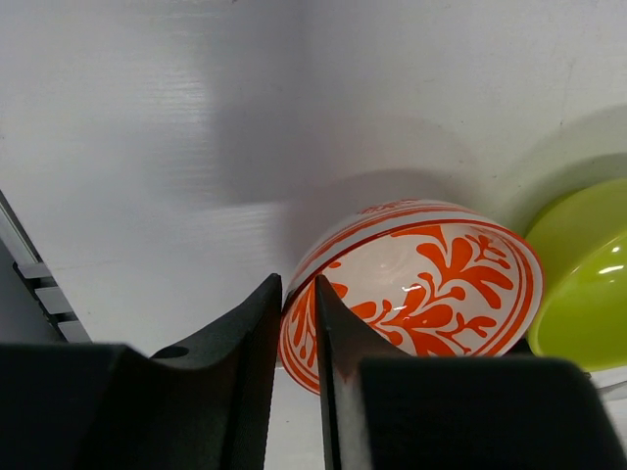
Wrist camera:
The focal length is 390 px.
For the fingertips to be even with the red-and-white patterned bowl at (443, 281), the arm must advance 1 inch.
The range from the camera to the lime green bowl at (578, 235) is 6 inches.
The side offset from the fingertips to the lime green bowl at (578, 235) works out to 5 inches right.
